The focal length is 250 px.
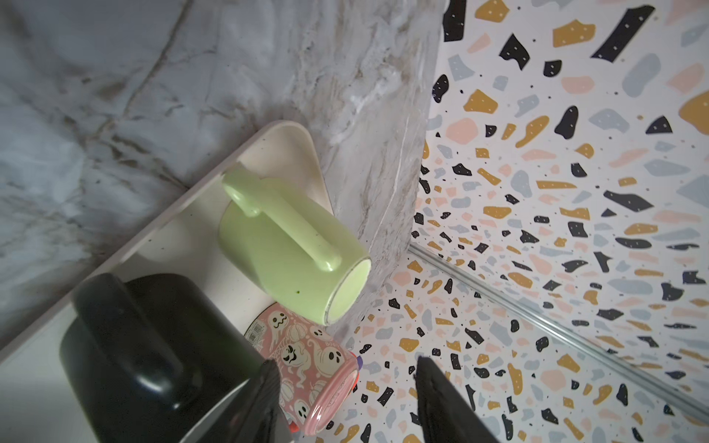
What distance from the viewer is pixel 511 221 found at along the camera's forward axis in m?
0.577

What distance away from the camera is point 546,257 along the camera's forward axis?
1.943 feet

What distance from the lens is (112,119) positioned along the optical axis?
0.119 m

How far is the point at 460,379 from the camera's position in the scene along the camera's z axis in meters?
0.758

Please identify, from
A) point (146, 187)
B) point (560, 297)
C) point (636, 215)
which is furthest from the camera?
point (560, 297)

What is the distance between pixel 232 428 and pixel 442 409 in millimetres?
56

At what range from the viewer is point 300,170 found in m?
0.237

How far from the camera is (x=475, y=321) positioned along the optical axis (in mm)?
816

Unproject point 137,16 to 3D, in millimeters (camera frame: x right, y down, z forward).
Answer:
(-95, -90, 111)

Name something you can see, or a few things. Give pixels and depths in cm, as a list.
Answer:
- pink ghost-print mug [307, 360]: 26.2 cm
- light green mug [283, 246]: 16.9 cm

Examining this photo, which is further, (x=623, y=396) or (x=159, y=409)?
(x=623, y=396)

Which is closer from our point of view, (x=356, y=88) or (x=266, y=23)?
(x=266, y=23)

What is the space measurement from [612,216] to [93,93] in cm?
65.5

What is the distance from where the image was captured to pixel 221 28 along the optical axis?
0.138m

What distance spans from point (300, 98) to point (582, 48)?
0.362m

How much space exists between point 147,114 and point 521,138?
51.2 cm

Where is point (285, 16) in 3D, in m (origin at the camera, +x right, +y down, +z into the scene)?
(-0.043, -0.133, 0.163)

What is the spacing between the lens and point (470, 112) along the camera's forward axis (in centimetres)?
45.1
